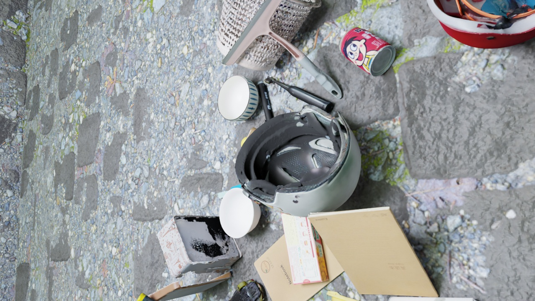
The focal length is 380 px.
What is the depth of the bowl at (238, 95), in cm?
98.3
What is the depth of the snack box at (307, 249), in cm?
82.1
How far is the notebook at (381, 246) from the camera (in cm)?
65.8
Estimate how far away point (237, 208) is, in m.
0.902
